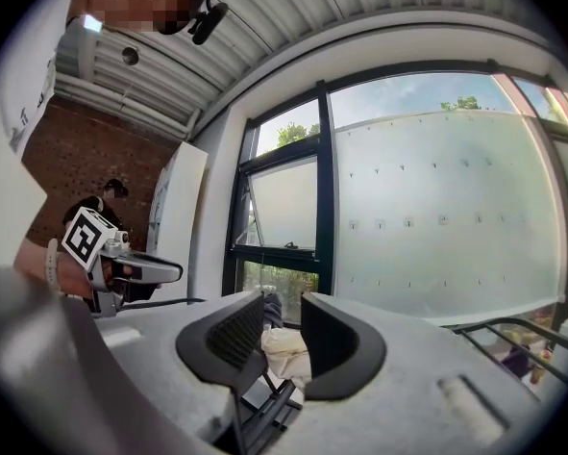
Input: Determine the additional camera distance of pixel (184,193) over pixel (319,249). Give it in centimetres.
Output: It's 16.6 cm farther away.
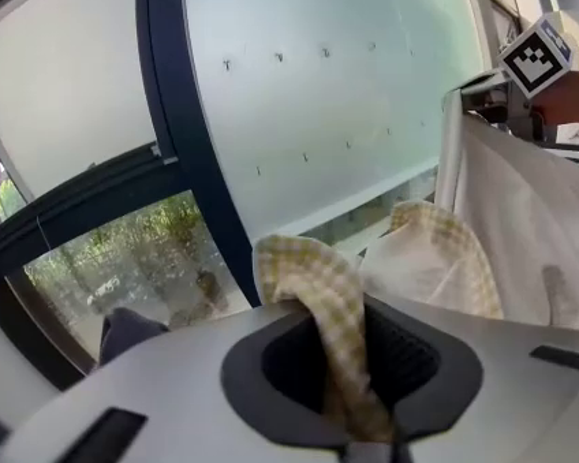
Input: Determine the additional camera distance of pixel (439,139) over pixel (221,85). Give it in centimetres.
Output: It's 24.8 cm farther away.
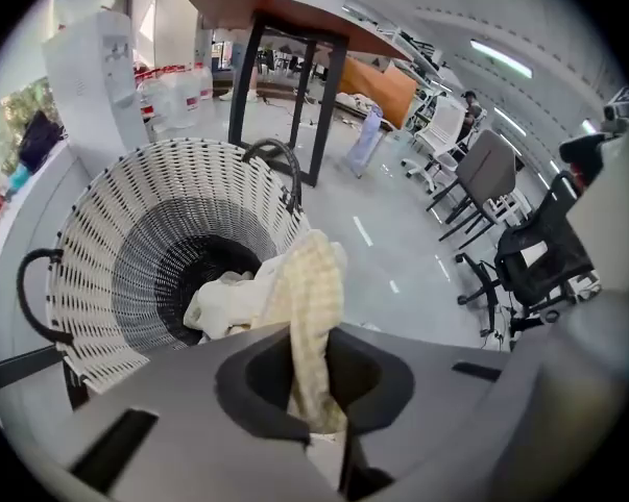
Input: Determine the additional camera distance of pixel (386,108) over pixel (231,226). Give it in centimetres.
Output: It's 30.7 cm farther away.
